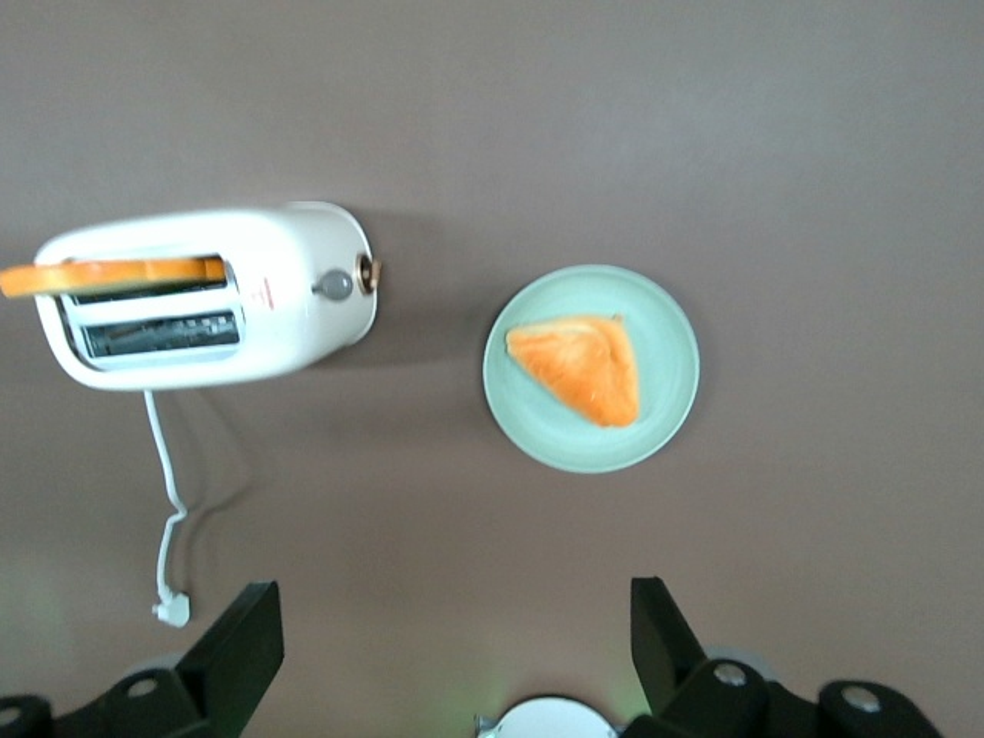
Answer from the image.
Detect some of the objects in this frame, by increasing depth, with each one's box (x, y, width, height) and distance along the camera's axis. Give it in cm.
1. toast slice: [0, 257, 226, 41], 37.4 cm
2. white toaster: [35, 203, 345, 188], 42.6 cm
3. toast slice: [506, 315, 134, 112], 53.6 cm
4. light green plate: [483, 264, 217, 210], 55.6 cm

